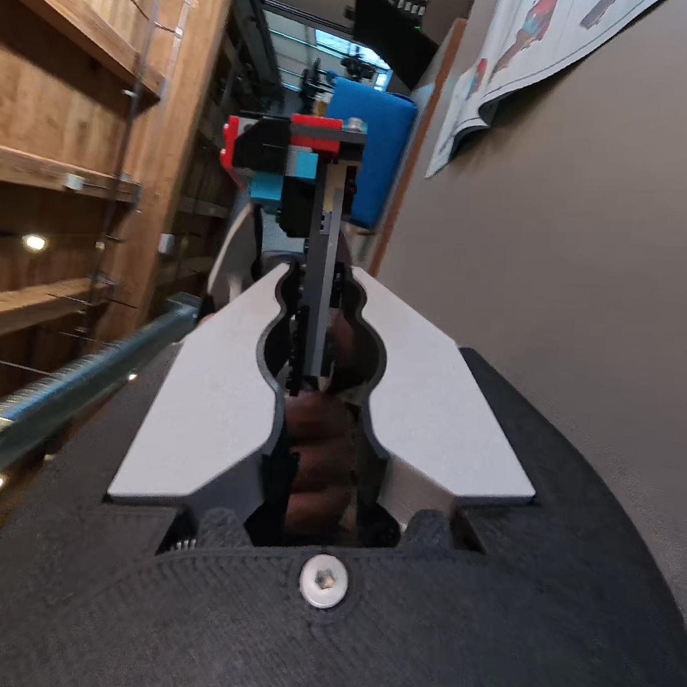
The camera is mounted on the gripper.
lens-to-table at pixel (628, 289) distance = 5.7 inches
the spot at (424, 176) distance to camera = 21.6 inches
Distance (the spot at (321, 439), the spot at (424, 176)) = 17.7 inches
